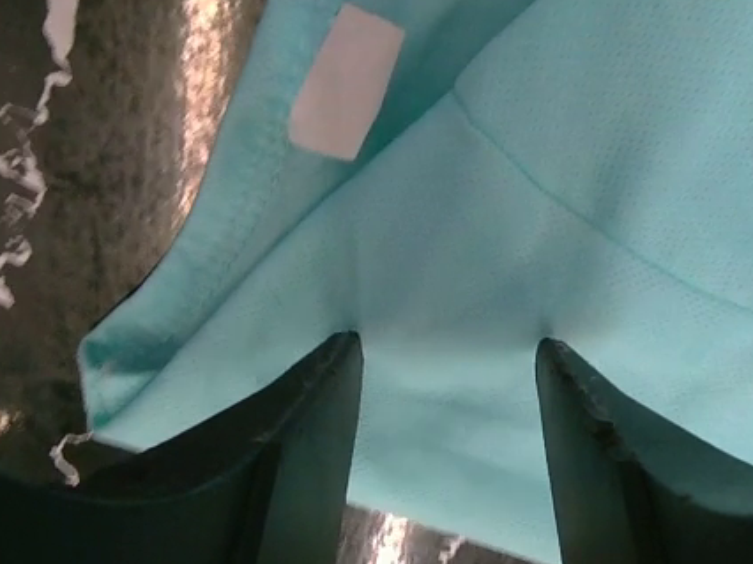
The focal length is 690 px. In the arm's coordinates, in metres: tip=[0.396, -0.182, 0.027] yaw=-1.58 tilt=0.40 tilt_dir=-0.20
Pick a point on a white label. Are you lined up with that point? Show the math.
White label: pixel (345, 82)
Spot straight below the gripper: (446, 342)
Error right in the picture: about -0.020 m
Error up in the picture: about 0.057 m
Picture right, in the arm's axes = (cos(yaw), sin(yaw)) = (cos(-1.58), sin(-1.58)) = (-0.009, -1.000)
Picture up, in the arm's axes = (-sin(yaw), cos(yaw)) = (1.000, -0.009)
Move = error right * picture right + error up * picture up = -0.020 * (-0.009, -1.000) + 0.057 * (1.000, -0.009) = (0.057, 0.019) m
New position = tip + move = (0.396, -0.182) + (0.057, 0.019) = (0.453, -0.163) m
Length of the move = sqrt(0.057^2 + 0.019^2) = 0.060 m
Lined up (within 0.02 m)? 0.060 >= 0.02, so no
